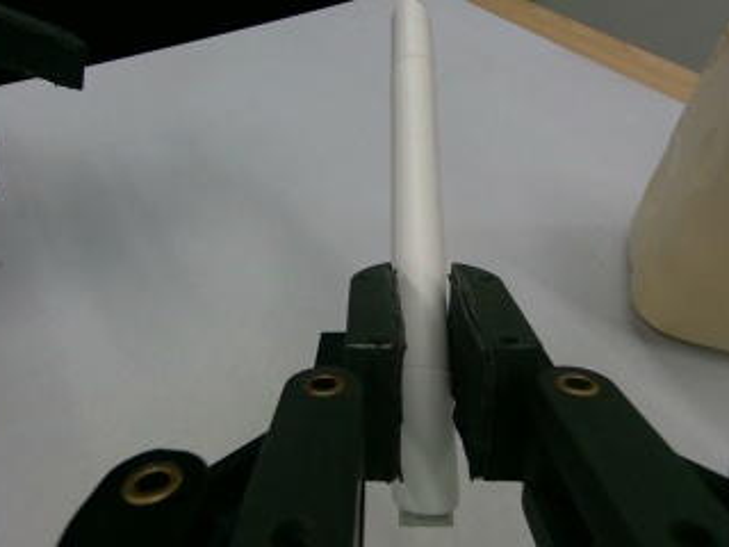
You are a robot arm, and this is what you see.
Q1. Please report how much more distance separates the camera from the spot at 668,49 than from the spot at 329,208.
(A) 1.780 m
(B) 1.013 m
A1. B

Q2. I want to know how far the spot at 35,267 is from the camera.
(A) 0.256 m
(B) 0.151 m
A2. A

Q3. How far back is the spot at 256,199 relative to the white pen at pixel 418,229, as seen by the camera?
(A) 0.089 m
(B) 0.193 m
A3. B

